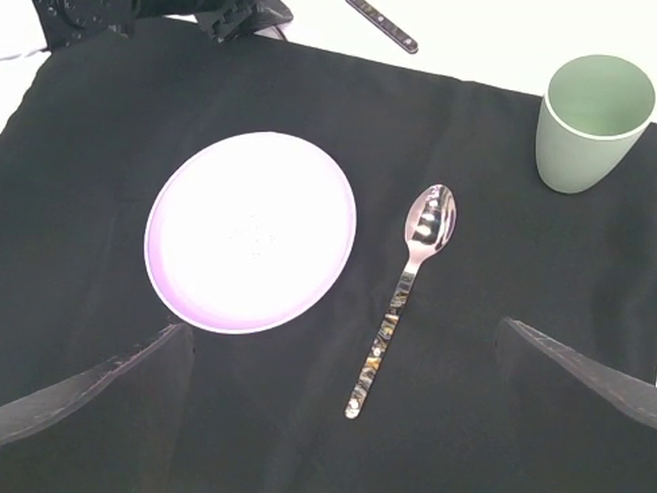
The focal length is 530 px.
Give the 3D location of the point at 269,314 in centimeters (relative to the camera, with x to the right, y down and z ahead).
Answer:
(-5.0, 5.9, 45.5)

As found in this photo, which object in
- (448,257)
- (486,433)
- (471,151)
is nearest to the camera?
(486,433)

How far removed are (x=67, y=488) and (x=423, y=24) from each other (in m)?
0.574

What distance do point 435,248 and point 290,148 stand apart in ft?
0.554

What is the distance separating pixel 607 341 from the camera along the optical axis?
1.316ft

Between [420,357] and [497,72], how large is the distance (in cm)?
29.7

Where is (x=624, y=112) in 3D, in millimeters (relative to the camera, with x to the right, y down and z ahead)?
(229, -104, 402)

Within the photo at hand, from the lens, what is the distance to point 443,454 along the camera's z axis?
0.392 metres

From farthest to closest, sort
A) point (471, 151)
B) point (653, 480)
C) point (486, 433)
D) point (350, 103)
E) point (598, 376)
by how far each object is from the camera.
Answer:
point (350, 103), point (471, 151), point (486, 433), point (598, 376), point (653, 480)

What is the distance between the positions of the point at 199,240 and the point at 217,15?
0.230m

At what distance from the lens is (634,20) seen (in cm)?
51.7

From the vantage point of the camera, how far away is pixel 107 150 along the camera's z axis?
1.904 ft

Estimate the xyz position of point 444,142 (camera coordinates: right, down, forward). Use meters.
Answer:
(0.111, -0.099, 0.501)

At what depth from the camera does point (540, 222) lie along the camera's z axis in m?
0.450

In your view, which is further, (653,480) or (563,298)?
(563,298)

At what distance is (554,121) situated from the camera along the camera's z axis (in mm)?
377

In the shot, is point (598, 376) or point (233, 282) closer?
point (598, 376)

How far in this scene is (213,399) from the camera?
44.6 centimetres

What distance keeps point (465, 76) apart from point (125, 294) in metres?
0.395

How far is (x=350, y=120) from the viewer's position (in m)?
0.533

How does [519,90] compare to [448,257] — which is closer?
[448,257]

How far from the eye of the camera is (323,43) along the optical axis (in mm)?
583

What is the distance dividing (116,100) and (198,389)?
351 mm
